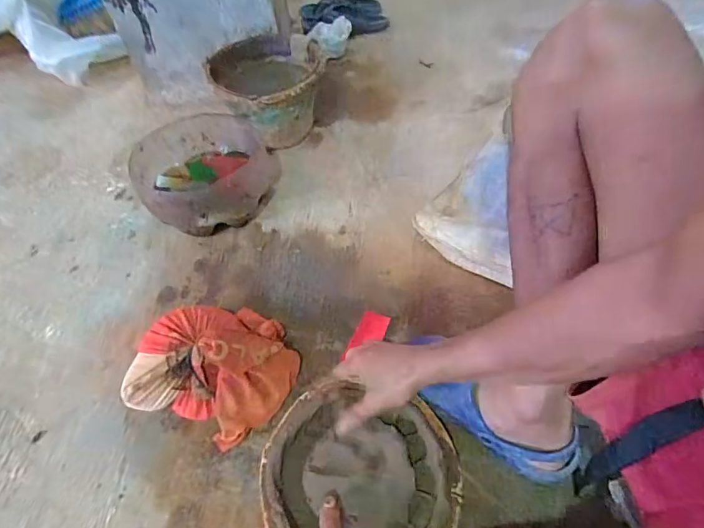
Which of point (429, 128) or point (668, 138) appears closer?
point (668, 138)

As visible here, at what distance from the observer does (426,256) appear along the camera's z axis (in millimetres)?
772

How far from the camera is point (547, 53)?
375 millimetres

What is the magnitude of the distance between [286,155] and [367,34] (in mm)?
519

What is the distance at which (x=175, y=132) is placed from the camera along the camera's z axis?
0.868m

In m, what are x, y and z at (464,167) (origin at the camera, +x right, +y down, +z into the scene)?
(0.228, -0.196, 0.875)

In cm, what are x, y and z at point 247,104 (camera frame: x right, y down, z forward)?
(-21.3, -32.4, 87.5)

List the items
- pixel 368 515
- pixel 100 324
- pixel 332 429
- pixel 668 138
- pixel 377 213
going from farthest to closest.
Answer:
pixel 377 213 → pixel 100 324 → pixel 332 429 → pixel 368 515 → pixel 668 138

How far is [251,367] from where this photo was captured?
0.573m

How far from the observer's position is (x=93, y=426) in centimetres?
61.0

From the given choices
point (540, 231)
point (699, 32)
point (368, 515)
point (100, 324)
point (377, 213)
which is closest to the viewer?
point (540, 231)

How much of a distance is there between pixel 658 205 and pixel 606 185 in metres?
0.042

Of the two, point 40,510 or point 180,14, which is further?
point 180,14

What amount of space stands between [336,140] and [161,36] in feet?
1.590

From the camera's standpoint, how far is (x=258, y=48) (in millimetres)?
966

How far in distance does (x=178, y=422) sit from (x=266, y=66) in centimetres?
79.3

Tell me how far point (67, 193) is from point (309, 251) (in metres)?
0.575

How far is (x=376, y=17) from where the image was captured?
4.178 feet

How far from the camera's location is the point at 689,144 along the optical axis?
34.1 centimetres

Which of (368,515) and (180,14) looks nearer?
(368,515)

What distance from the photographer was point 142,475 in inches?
22.45

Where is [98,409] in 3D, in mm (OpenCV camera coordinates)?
(-368, 211, 625)

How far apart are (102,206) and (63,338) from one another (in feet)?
1.032
